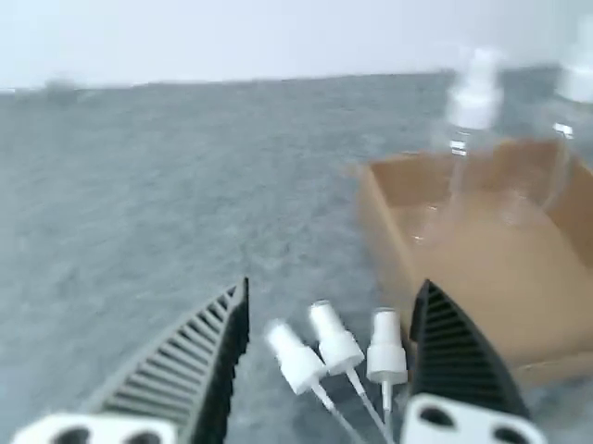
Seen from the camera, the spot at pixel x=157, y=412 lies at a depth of 7.8 centimeters.
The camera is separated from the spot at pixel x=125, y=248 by 29.3 centimeters.
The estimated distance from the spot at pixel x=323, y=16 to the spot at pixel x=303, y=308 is 35.2 centimeters.
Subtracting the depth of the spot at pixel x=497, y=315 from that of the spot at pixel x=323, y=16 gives 19.6 centimeters.
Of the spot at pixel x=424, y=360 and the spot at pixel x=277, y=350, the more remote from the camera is the spot at pixel x=277, y=350.
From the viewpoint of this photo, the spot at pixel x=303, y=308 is 26.6 centimeters away.
